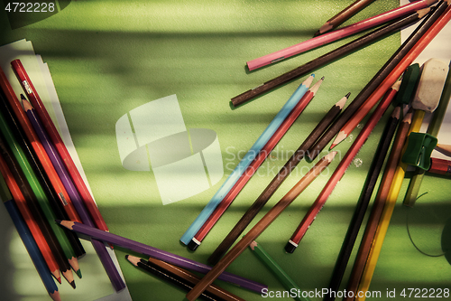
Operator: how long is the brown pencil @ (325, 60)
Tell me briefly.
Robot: Roughly 6.5 in.
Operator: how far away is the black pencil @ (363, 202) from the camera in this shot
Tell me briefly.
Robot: Around 8.9 in.
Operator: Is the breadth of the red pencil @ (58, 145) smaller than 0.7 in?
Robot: yes
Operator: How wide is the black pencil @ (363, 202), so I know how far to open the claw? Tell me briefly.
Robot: About 0.3 in across.
